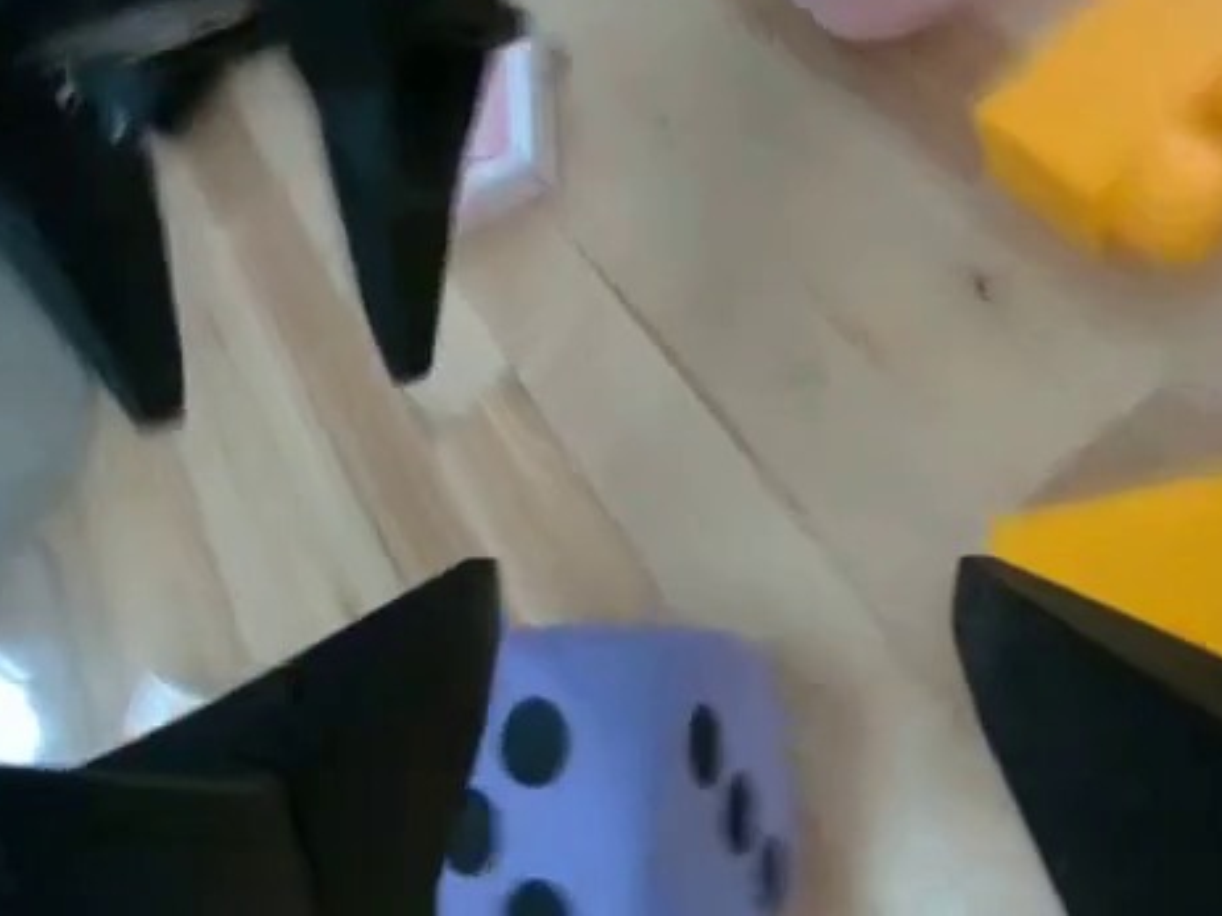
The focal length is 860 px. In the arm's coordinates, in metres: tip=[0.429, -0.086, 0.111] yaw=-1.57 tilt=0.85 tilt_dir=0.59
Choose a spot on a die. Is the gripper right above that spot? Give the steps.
Die: at (605, 774)
Where the gripper would land: (970, 661)
Error right in the image ≈ -0.047 m
Error up in the image ≈ -0.024 m
Image right, in the arm's axes = (cos(yaw), sin(yaw)) = (cos(-1.57), sin(-1.57)) = (0.001, -1.000)
Image up, in the arm's axes = (-sin(yaw), cos(yaw)) = (1.000, 0.001)
Move = error right × image right + error up × image up = -0.047 × (0.001, -1.000) + (-0.024) × (1.000, 0.001) = (-0.024, 0.047) m
New position = tip + move = (0.429, -0.086) + (-0.024, 0.047) = (0.405, -0.039) m
Distance to move = √((-0.024)² + 0.047²) = 0.053 m
Lined up (within 0.02 m)? 0.053 ≥ 0.02, so no
